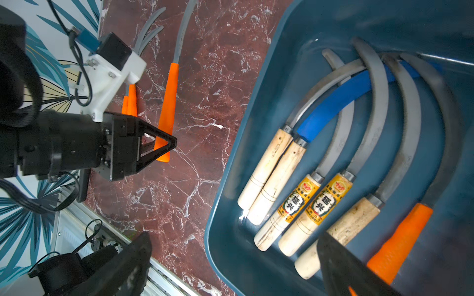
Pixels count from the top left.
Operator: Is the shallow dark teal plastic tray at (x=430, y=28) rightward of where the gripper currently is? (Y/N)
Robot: Y
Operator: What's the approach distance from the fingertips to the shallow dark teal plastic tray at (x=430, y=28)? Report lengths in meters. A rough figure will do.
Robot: 0.14 meters
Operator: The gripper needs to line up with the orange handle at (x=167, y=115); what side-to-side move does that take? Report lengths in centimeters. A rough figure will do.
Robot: Left 11 centimeters
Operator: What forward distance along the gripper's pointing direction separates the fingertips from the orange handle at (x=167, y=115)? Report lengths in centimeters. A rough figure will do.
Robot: 19 centimeters
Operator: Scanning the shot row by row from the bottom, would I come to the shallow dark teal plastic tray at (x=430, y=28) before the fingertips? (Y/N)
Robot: N
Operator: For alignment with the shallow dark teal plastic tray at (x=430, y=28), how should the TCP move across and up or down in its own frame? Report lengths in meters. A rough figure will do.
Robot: Right 0.20 meters / up 0.11 meters
